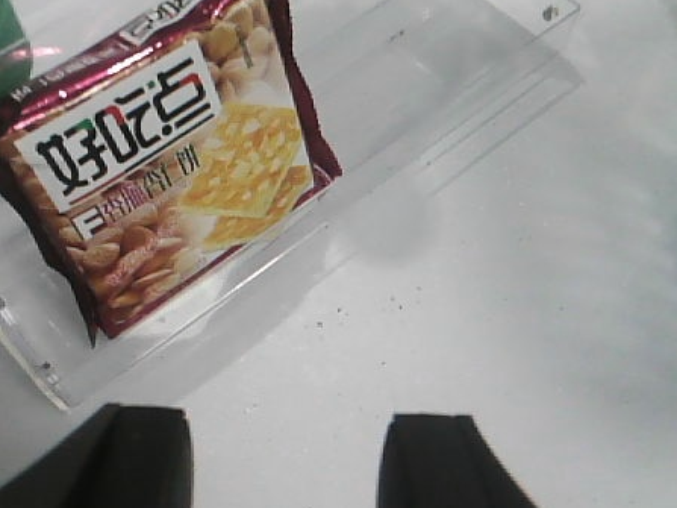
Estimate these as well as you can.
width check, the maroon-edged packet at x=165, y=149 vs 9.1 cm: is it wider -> Yes
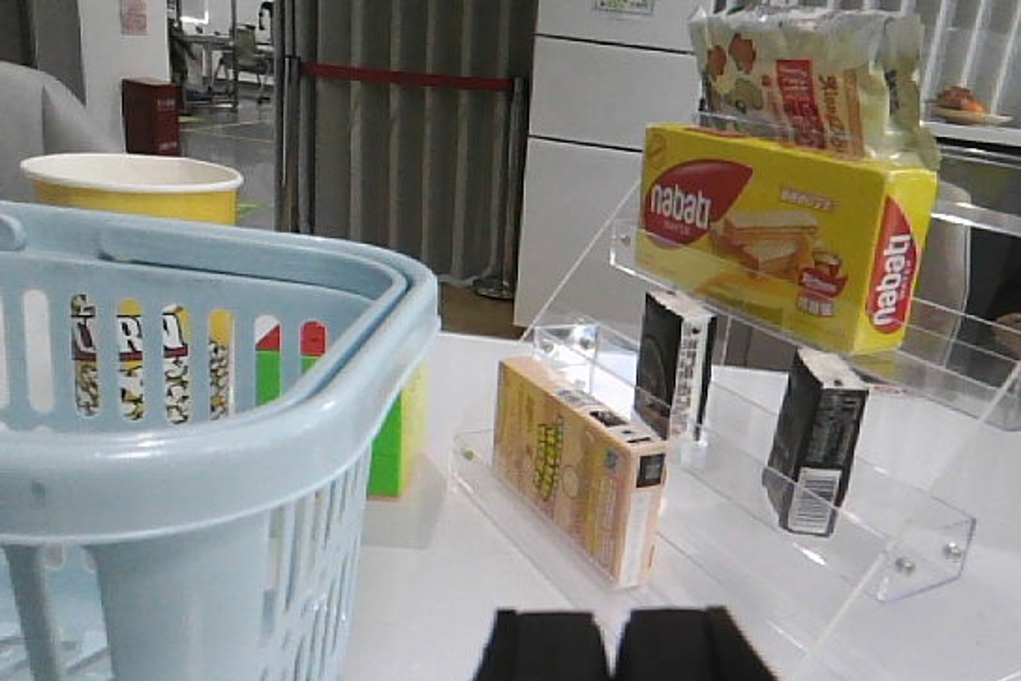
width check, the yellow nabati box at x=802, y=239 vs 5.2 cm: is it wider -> Yes
